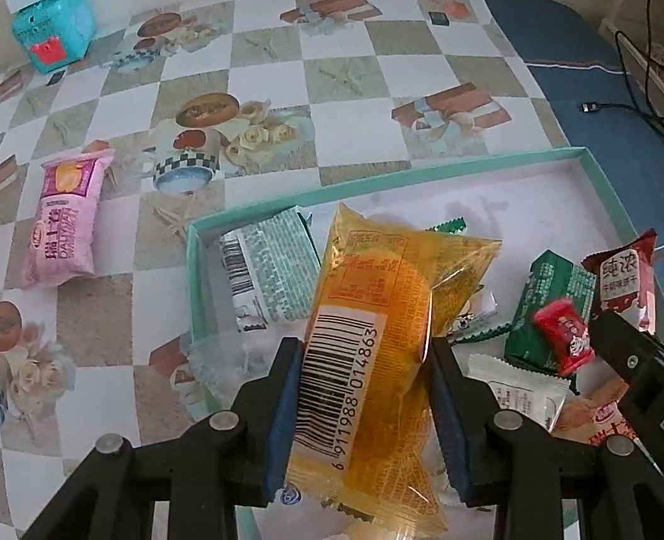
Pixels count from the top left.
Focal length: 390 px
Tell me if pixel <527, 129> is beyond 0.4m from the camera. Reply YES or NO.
NO

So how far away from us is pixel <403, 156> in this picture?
It's about 0.272m away.

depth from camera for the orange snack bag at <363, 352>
Roughly 0.113m.

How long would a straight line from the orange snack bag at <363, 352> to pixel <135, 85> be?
Approximately 0.338m.

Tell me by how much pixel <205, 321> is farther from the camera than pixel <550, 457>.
I'd say 0.144m.

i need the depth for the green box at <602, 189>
I'd say 0.239m.

